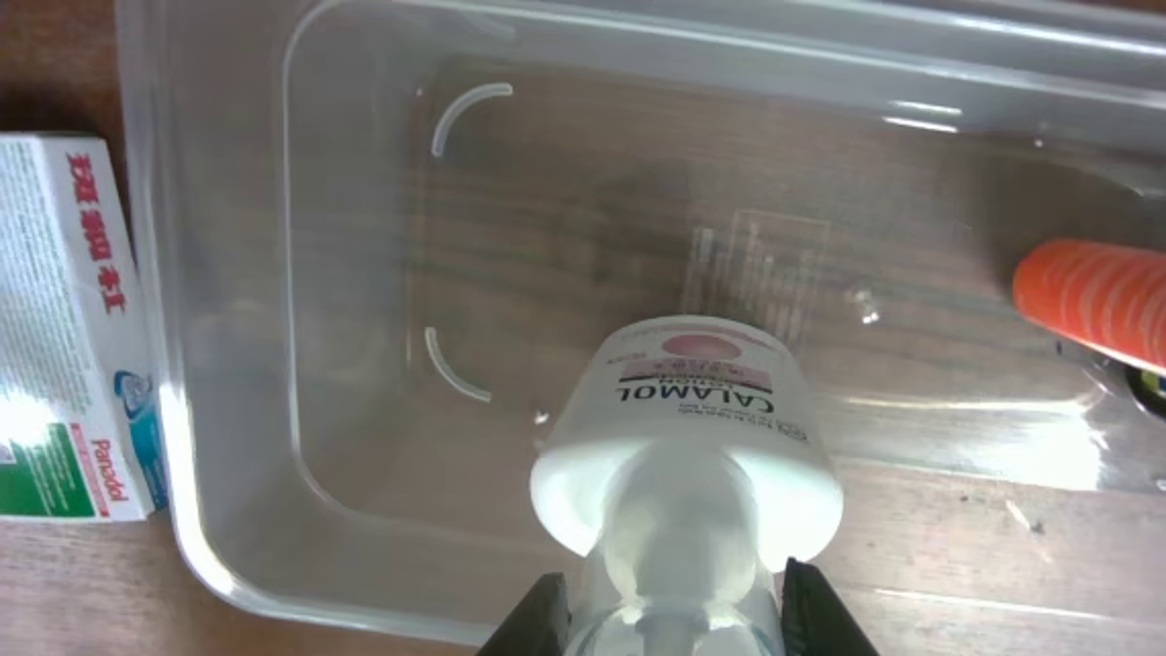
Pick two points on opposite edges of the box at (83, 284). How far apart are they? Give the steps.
Actual size ≈ 12.2 cm
Endpoints: (83, 137), (83, 520)
Size in the image = 520 - 137 = 383 px
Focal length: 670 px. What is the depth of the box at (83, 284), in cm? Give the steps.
Distance = focal length * actual size / size in the image = 670 * 12.2 / 383 = 21.3 cm
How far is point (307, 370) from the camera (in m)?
0.16
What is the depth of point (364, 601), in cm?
14.4
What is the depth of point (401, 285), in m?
0.22
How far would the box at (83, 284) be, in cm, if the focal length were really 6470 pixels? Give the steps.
Distance = focal length * actual size / size in the image = 6470 * 12.2 / 383 = 206.1 cm
